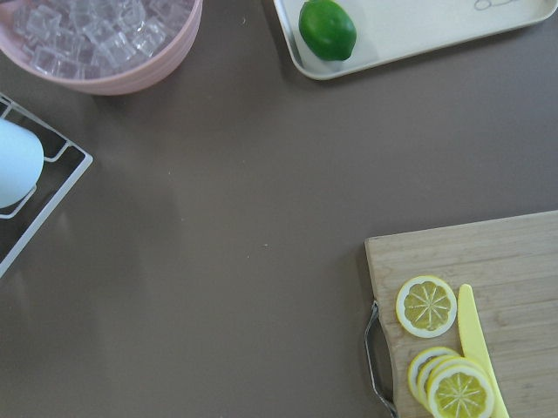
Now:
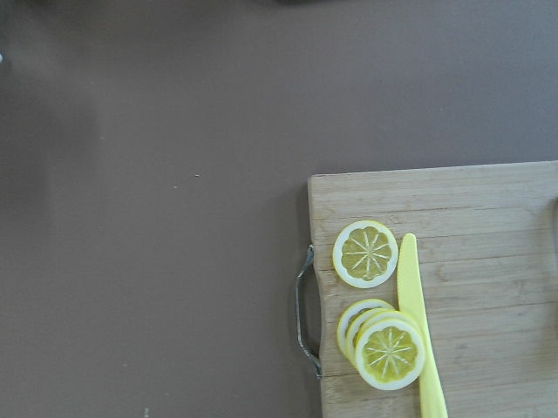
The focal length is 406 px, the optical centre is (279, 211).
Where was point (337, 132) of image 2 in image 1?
[387, 195]
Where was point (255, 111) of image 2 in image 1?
[311, 183]
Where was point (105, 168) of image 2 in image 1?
[187, 246]
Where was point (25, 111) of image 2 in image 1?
[116, 204]
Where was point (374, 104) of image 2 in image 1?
[418, 166]
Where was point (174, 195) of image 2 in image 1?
[248, 265]
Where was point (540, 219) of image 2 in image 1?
out of view
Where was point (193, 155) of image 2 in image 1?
[261, 228]
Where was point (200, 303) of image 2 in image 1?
[280, 361]
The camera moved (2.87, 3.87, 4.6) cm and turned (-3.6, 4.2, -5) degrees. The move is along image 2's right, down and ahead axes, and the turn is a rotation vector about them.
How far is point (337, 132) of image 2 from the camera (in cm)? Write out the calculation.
Same point in image 1: (387, 195)
Lens distortion: small
With the camera's turn undone = (387, 195) rotated by (3.6, -4.2, 5) degrees = (358, 178)
Parallax in y = 178 - 132 = 46 px
Pixels from centre = 178 - 211 = -33 px
Depth = (focal length * move down - pixels from centre * move ahead) / parallax = (406 * 3.87 - (-33) * 4.6) / 46 = (1571.22 - (-151.8)) / 46 = 1723.02 / 46 = 37.5 cm
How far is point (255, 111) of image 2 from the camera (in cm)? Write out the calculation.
Same point in image 1: (311, 183)
Lens distortion: small
With the camera's turn undone = (311, 183) rotated by (3.6, -4.2, 5) degrees = (285, 159)
Parallax in y = 159 - 111 = 48 px
Pixels from centre = 159 - 211 = -52 px
Depth = (focal length * move down - pixels from centre * move ahead) / parallax = (406 * 3.87 - (-52) * 4.6) / 48 = (1571.22 - (-239.2)) / 48 = 1810.42 / 48 = 37.7 cm
